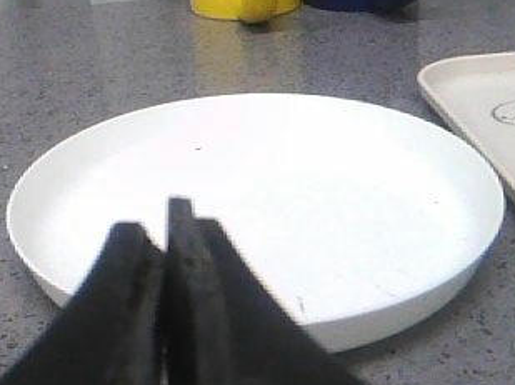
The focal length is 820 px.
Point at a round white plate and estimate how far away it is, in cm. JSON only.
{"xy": [362, 212], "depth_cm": 32.2}
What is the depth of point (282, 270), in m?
0.289
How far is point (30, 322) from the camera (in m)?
0.277
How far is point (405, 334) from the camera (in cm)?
25.4
